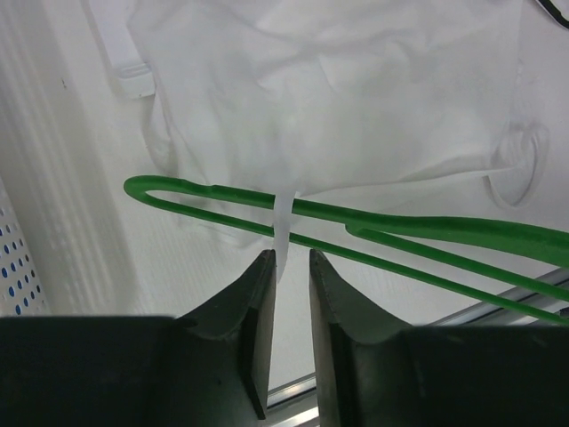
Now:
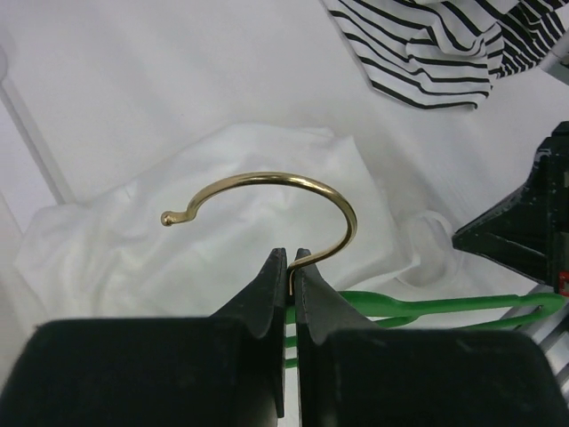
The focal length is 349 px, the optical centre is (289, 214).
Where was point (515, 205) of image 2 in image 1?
out of view
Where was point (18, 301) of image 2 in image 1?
[96, 132]
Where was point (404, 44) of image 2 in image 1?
out of view
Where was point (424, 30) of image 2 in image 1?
out of view
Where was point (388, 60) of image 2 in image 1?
out of view
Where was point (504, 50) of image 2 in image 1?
out of view
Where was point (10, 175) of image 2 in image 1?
out of view
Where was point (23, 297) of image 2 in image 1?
[102, 130]
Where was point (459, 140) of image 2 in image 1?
out of view
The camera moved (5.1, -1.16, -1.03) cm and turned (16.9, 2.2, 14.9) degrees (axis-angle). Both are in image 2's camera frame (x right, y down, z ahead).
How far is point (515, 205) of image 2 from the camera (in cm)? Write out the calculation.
Same point in image 1: out of view, so can't triangulate
Estimated depth ≈ 23.5 cm
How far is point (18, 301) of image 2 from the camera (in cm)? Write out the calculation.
Same point in image 1: (96, 132)
Lens distortion: small
Without the rotation = (96, 132) rotated by (-16.9, -2.2, -14.9) degrees = (78, 290)
Disparity in x = 78 − 18 = 60 px
Pixels from centre = 78 − 289 = -211 px
Depth = (focal length × move right − pixels from centre × move ahead) / disparity = (349 × 5.1 − (-211) × (-1.03)) / 60 = (1779.9 − 217.33) / 60 = 1562.57 / 60 = 26.0 cm
